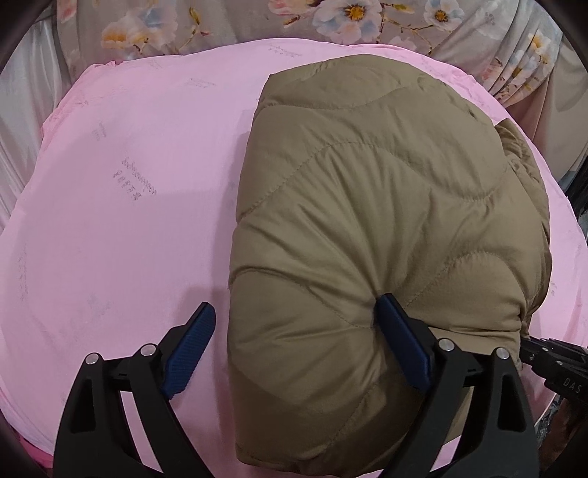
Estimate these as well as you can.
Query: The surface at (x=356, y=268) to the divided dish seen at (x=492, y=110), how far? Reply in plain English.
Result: No divided dish in view, so I can't say.
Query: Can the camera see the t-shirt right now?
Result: No.
